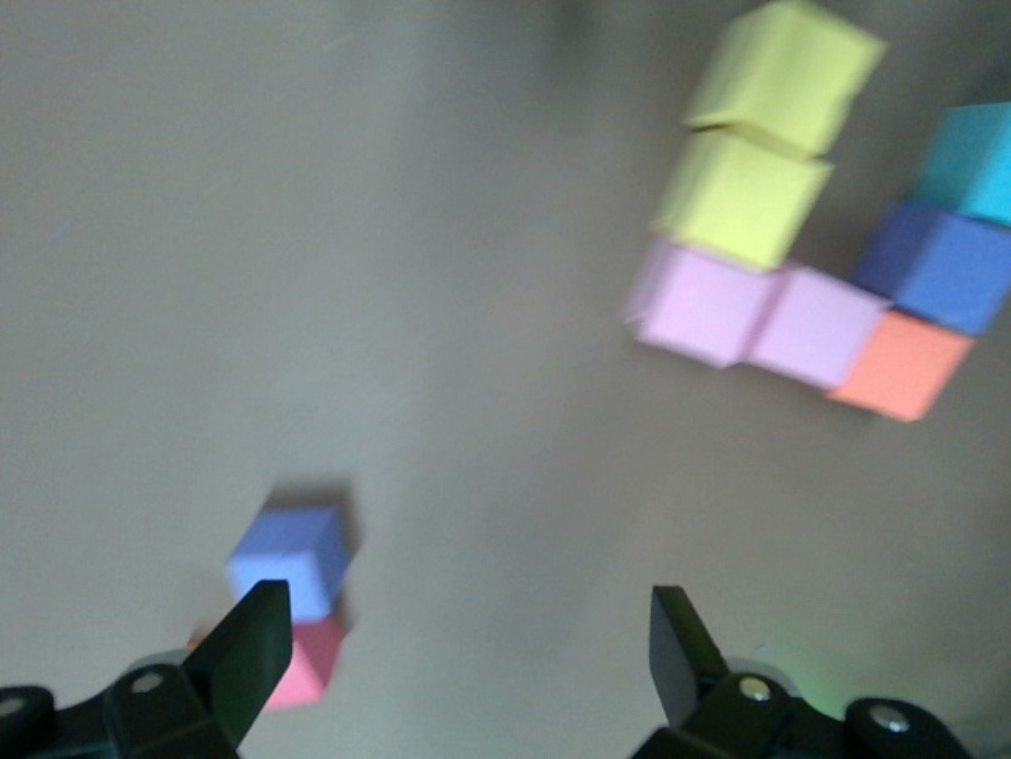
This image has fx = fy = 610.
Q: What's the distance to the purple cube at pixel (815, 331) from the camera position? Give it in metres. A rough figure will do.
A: 0.37 meters
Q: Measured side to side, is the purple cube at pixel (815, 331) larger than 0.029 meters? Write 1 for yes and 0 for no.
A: 1
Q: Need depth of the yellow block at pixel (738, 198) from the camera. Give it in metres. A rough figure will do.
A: 0.35 meters
